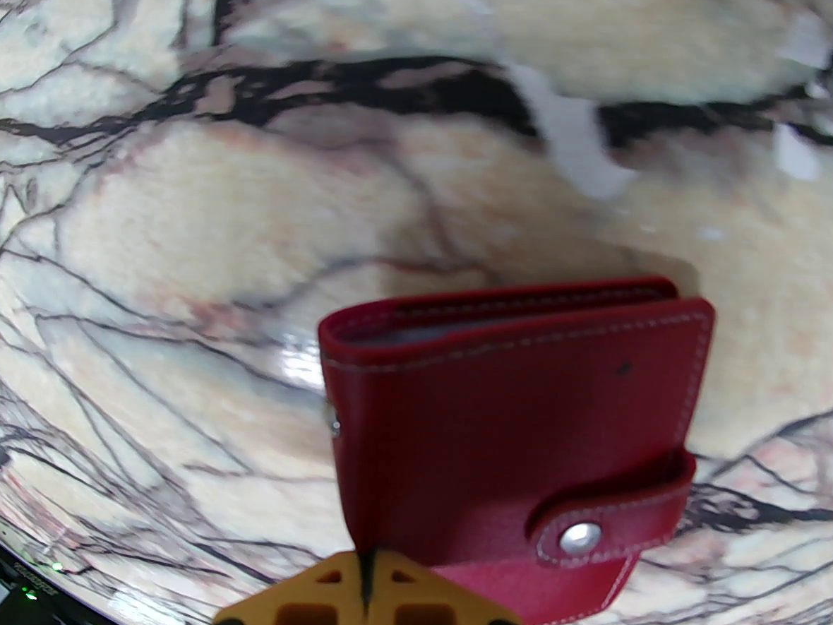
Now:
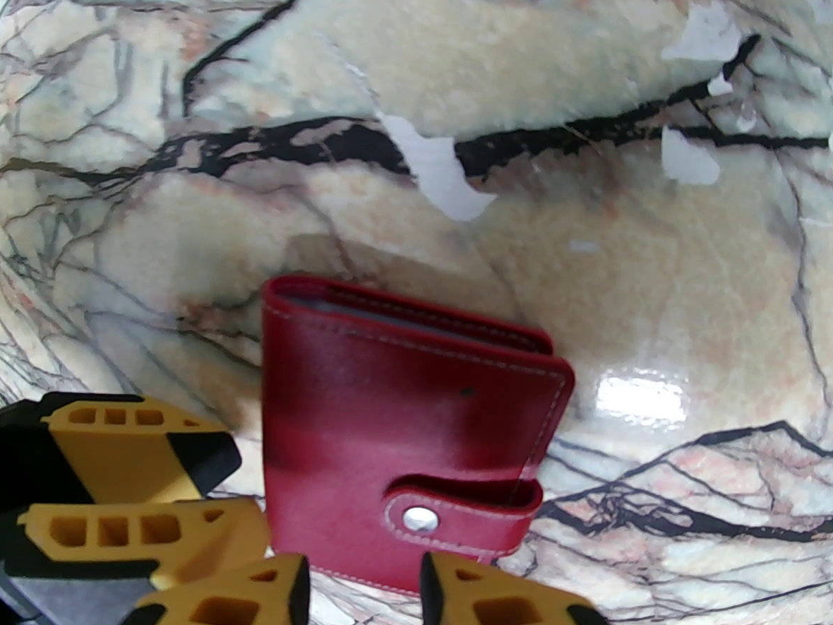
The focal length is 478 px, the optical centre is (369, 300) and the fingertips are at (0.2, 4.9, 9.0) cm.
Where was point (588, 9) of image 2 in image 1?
out of view
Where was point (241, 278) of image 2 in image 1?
[281, 266]
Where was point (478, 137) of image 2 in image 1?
[620, 104]
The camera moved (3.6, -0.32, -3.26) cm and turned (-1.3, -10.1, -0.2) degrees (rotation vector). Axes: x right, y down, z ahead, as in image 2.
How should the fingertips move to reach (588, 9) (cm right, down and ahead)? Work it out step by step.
Same point in image 1: out of view, so can't triangulate
Estimated depth ≈ 7.6 cm
Right of the camera ≈ 4.6 cm
Down from the camera ≈ -6.1 cm
From the fingertips = (right, down, depth) - fingertips = (4.6, -6.1, 7.6) - (0.2, 4.9, 9.0) = (4.4, -11.0, -1.4) cm
Between the fingers? no
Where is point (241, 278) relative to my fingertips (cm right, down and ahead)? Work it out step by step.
Same point in image 1: (281, 266)
Lens distortion: small
Corrected for the turn = (281, 266) rotated by (1.3, 10.1, 0.2) degrees = (366, 256)
Parallax in x = 366 - 241 = 125 px
Pixels from centre = 366 - 369 = -3 px
Depth = (focal length · move right - pixels from centre · move ahead) / parallax = (478 · 3.6 - (-3) · (-3.26)) / 125 = (1720.8 - 9.78) / 125 = 1711.02 / 125 = 13.7 cm
Right of the camera = (x - centre x) · depth / focal length = (241 - 369) · 13.7 / 478 = -3.7 cm
Down from the camera = (y - centre y) · depth / focal length = (278 - 300) · 13.7 / 478 = -0.6 cm
From the fingertips = (right, down, depth) - fingertips = (-3.7, -0.6, 13.7) - (0.2, 4.9, 9.0) = (-3.9, -5.5, 4.7) cm
Between the fingers? no
